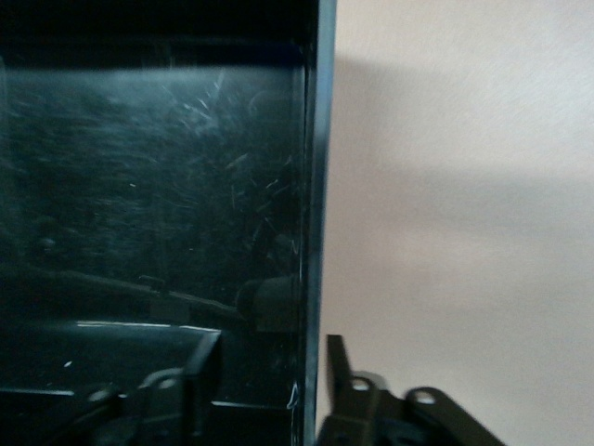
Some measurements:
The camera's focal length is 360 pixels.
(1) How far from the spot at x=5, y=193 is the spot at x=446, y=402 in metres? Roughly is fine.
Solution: 0.24
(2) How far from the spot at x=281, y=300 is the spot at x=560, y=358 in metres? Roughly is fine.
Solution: 0.17
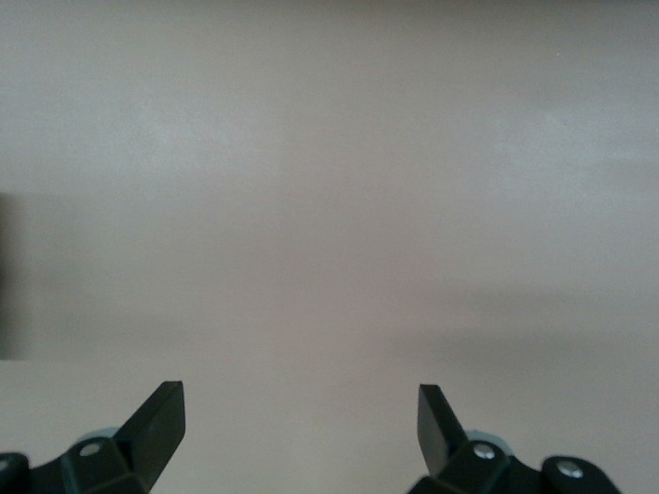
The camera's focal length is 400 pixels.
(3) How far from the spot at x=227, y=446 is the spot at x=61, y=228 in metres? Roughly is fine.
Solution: 0.41
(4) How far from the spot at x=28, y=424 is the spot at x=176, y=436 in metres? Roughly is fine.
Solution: 0.66
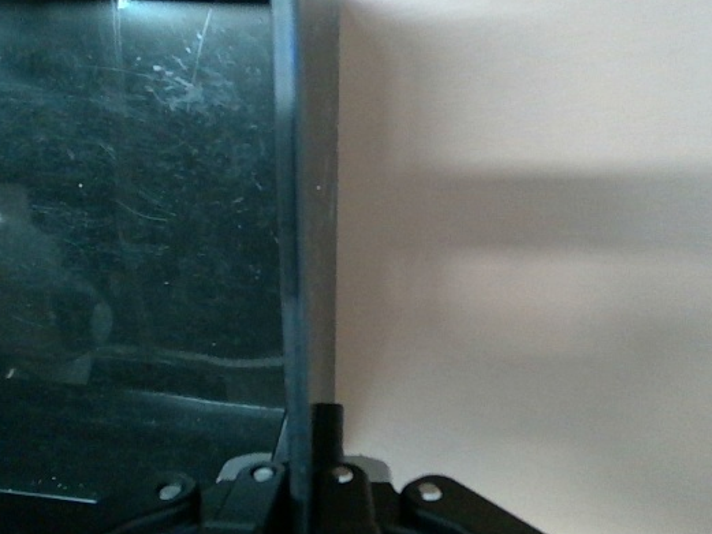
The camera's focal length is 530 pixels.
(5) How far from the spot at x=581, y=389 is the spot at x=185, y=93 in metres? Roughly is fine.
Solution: 0.19
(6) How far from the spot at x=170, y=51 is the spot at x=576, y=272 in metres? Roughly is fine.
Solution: 0.17
